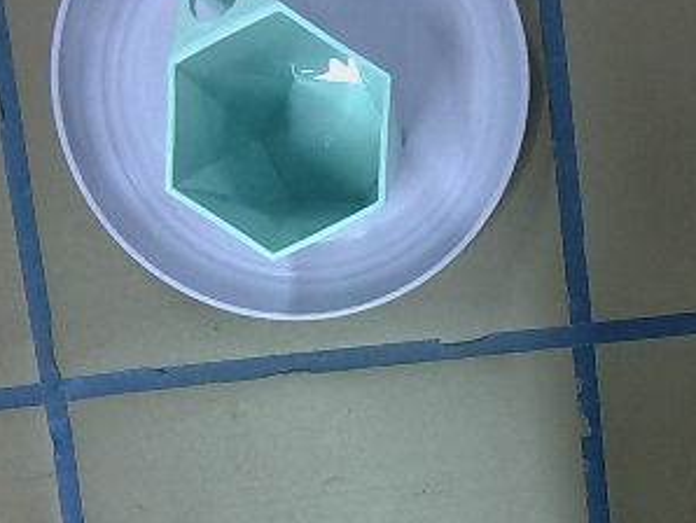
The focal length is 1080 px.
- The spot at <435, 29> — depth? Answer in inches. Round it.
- 19 in.
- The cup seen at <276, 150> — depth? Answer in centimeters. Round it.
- 49 cm.
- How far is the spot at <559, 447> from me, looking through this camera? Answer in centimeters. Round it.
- 48 cm.
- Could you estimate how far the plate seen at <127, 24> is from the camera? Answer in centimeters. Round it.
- 49 cm.
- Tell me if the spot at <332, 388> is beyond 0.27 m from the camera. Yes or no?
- Yes.
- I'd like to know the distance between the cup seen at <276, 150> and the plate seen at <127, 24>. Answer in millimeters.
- 82 mm.
